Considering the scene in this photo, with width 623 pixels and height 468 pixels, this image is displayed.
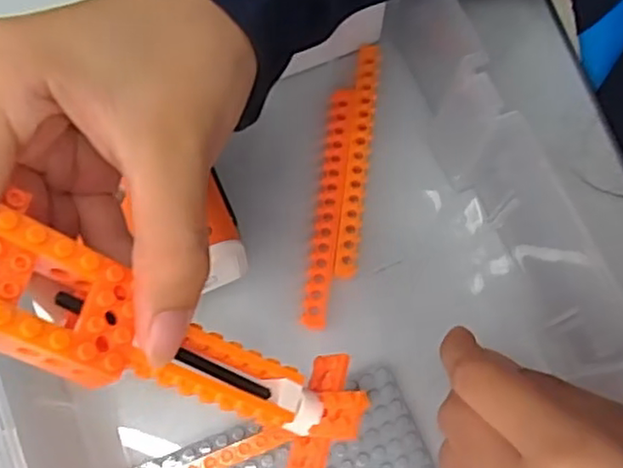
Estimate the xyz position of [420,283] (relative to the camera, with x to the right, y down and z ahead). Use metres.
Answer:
(0.053, 0.025, 0.324)

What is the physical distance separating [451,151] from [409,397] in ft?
0.402

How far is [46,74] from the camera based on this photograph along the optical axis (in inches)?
6.88

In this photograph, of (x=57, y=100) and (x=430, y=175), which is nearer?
(x=57, y=100)

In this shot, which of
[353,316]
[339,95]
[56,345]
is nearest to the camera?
[56,345]

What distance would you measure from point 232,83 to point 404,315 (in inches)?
6.39

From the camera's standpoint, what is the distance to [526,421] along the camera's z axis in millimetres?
202

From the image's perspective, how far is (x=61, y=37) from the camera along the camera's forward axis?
7.19 inches

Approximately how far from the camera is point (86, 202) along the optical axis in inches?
8.67

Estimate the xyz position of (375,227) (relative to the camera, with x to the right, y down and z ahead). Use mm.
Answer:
(32, -3, 332)

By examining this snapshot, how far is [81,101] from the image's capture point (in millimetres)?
180

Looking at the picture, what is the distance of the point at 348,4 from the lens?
24.8 centimetres

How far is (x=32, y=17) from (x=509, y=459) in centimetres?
19.0

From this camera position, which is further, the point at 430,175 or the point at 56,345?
the point at 430,175

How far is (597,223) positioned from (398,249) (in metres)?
0.096

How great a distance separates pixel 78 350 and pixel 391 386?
0.170 meters

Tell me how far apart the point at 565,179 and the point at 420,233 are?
7.4 centimetres

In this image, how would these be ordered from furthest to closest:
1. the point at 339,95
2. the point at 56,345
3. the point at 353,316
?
the point at 339,95, the point at 353,316, the point at 56,345

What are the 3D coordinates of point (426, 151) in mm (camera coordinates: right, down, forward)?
(60, -43, 351)

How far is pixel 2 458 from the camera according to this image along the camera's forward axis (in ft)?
0.775

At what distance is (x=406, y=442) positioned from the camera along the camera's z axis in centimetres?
29.9

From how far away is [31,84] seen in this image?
0.568 ft
